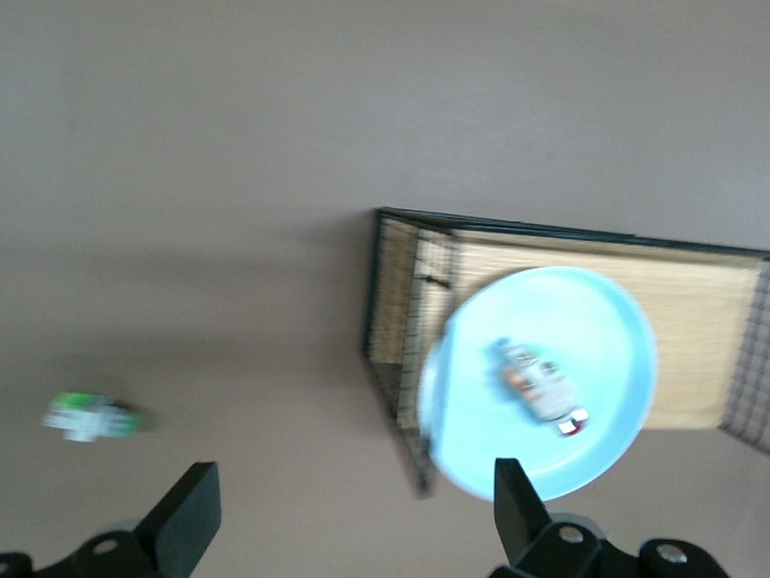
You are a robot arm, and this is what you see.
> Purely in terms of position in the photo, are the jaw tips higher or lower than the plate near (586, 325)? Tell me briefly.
The jaw tips are lower in the photo.
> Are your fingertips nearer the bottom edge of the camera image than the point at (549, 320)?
Yes.
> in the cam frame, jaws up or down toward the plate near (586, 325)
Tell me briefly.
Up, in the image.
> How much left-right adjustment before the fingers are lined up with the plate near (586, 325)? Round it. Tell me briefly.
Approximately 16 cm right.
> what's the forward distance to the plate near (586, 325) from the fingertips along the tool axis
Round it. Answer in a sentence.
The plate near (586, 325) is 18 cm ahead.
